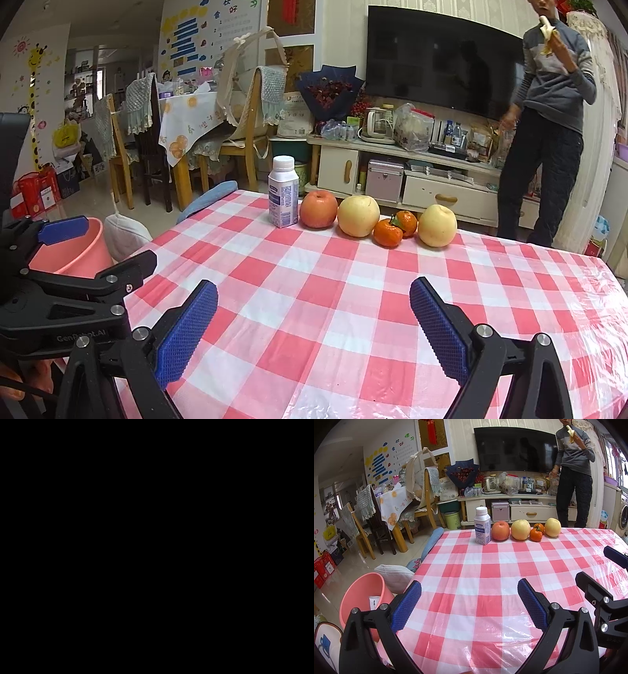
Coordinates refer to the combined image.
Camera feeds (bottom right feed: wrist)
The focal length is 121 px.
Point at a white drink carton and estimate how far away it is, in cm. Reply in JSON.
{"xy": [482, 526], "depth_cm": 40.4}
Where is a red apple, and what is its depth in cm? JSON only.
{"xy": [500, 531], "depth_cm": 42.6}
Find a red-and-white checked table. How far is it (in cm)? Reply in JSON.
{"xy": [490, 576], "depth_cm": 31.3}
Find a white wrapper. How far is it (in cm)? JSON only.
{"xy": [374, 602], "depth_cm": 30.1}
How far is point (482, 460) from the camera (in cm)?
129.0
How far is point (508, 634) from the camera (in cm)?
17.4
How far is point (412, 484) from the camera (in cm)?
100.0
